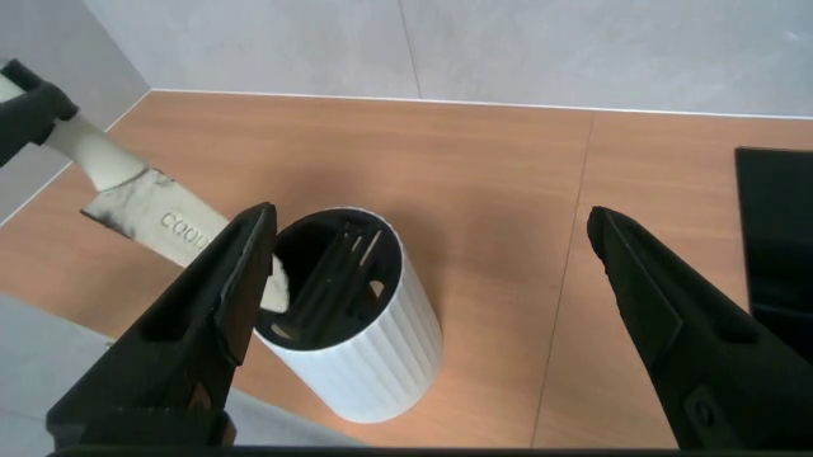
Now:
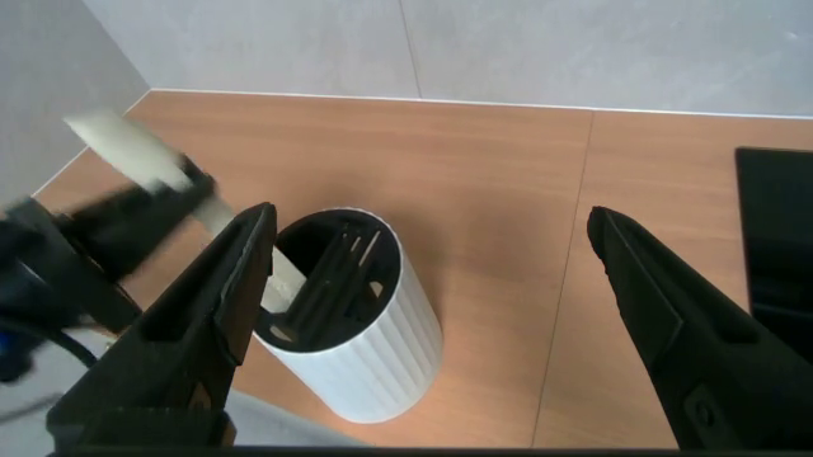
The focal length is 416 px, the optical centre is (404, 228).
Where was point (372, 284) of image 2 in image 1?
[373, 284]
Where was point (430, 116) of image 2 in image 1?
[430, 116]
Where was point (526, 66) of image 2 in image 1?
[526, 66]
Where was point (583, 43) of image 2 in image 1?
[583, 44]
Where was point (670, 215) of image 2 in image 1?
[669, 215]
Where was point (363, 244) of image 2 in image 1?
[364, 243]
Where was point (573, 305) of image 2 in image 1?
[573, 305]
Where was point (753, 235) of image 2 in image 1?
[753, 235]
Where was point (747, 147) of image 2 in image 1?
[746, 148]
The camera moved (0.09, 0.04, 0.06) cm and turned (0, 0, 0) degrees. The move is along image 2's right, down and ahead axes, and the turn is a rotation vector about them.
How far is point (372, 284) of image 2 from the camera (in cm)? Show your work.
Same point in image 1: (373, 284)
Lens distortion: small
With the camera's turn undone = (373, 284) rotated by (0, 0, 0) degrees = (373, 284)
Disparity in x = 373 - 372 = 1 px, too small to triangulate
Depth by eye ≈ 39.1 cm
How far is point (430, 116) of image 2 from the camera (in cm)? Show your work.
Same point in image 1: (430, 116)
Lens distortion: small
With the camera's turn undone = (430, 116) rotated by (0, 0, 0) degrees = (430, 116)
Disparity in x = 430 - 430 = 0 px, too small to triangulate
Depth by eye ≈ 76.9 cm
